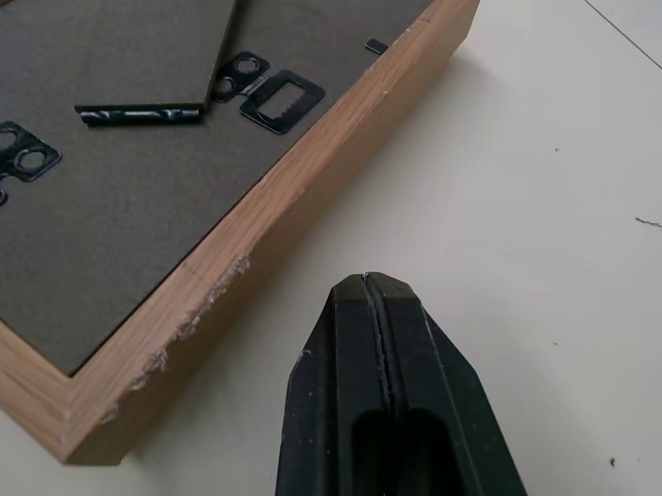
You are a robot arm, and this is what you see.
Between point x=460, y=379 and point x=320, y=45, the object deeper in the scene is point x=320, y=45.
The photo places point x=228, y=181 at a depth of 9.1 centimetres.
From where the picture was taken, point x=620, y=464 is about 9.2 centimetres away.
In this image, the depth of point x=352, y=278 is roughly 10.3 centimetres.
